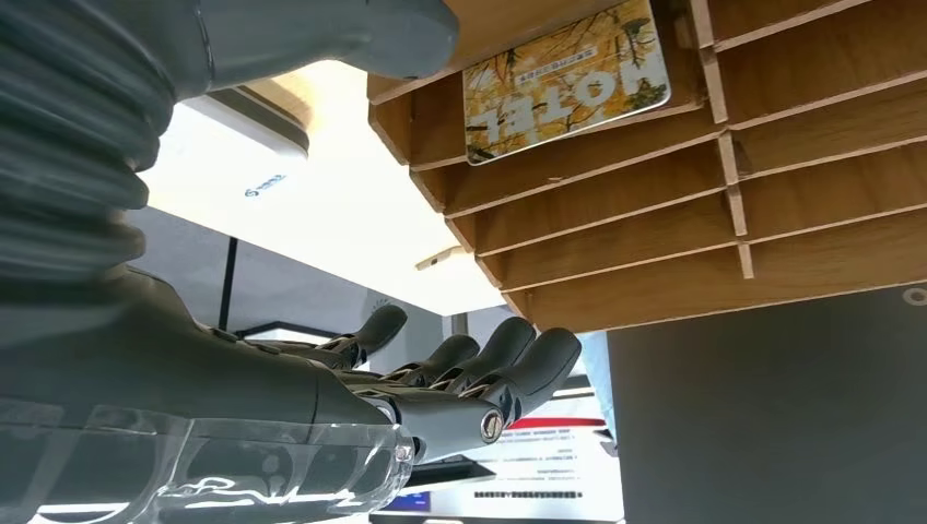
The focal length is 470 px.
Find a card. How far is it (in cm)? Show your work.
Pixel: (565, 80)
Edge pixels: (464, 113), (660, 47)
Size in the image = √((660 − 464)² + (113 − 47)²) = 207 px
True size ≈ 5.4 cm
Distance = focal length × true size / size in the image = 470 × 5.4 / 207 = 12.3 cm
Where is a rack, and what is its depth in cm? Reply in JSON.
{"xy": [765, 250], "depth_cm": 19.5}
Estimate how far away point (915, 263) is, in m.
0.171
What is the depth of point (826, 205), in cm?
16.7
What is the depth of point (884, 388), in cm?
19.2
